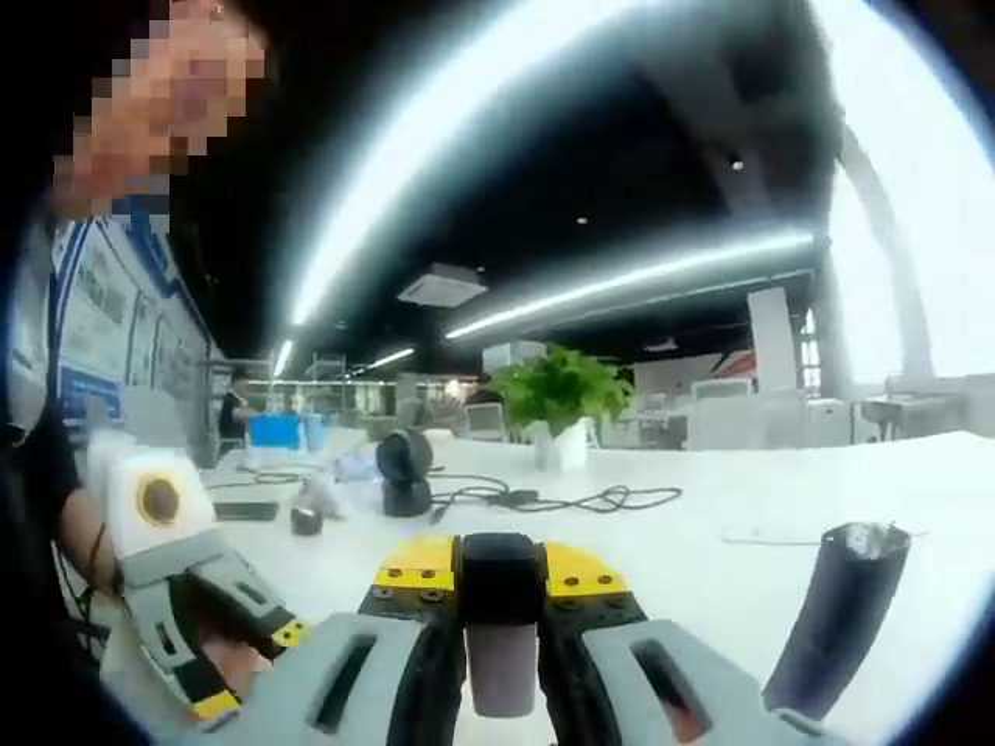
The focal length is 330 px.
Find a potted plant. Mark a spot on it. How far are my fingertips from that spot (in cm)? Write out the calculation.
Where the fingertips would meet: pixel (541, 519), depth ≈ 12.8 cm
Potted plant: pixel (551, 392), depth ≈ 78.8 cm
Forward = object depth - fingertip depth = 78.8 - 12.8 = 66.0 cm
Right of the fingertips ≈ 7.7 cm
Down from the fingertips ≈ -3.7 cm
Straight-line distance = √(forward² + right² + down²) = √(66.0² + 7.7² + (-3.7)²) = 66.6 cm
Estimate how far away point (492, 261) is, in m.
3.777
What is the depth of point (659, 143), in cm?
182.4
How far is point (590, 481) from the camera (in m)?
0.681
